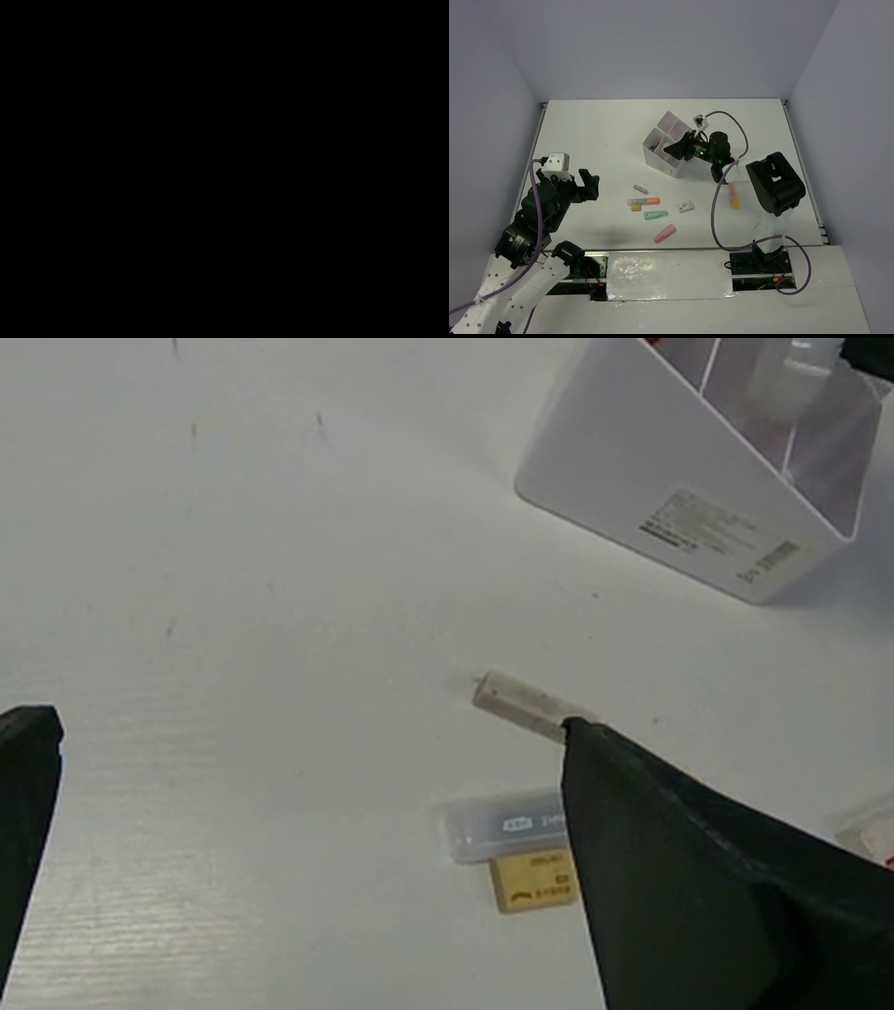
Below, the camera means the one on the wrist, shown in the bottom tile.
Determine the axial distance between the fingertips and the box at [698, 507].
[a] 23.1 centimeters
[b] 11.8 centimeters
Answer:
[a] 23.1 centimeters
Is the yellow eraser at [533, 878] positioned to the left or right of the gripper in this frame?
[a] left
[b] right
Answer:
[b] right
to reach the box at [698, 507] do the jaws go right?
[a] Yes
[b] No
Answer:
[a] Yes
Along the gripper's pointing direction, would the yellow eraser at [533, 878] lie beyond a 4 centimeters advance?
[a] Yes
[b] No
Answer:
[a] Yes
